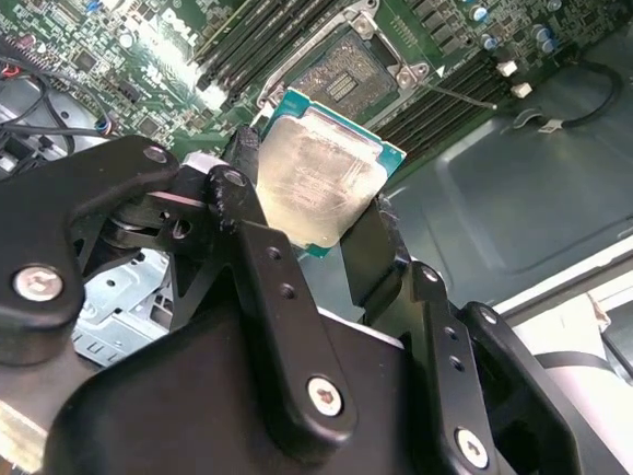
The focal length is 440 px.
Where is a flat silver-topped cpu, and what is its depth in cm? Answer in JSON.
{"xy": [321, 175], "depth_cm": 14.2}
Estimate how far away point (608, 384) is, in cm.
33.2
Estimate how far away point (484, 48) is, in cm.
27.5
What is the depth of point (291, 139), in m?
0.136
